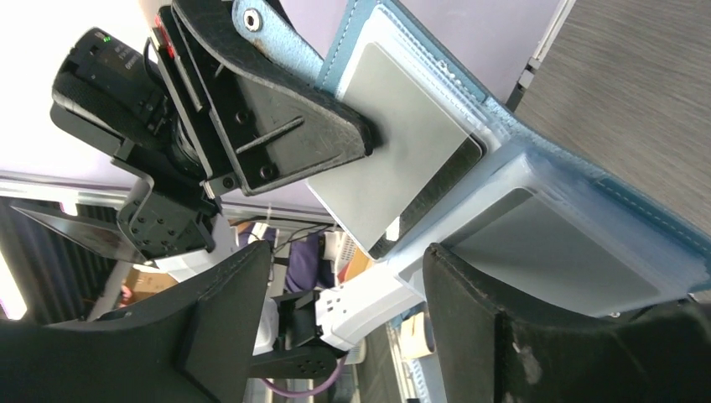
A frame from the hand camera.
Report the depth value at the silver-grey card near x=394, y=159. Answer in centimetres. 14 centimetres
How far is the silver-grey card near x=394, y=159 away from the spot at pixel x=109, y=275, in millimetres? 4792 millimetres
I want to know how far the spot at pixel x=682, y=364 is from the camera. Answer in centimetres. 4 centimetres
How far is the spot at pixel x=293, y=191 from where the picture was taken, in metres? 0.70 metres
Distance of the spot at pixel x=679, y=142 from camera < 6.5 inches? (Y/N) N
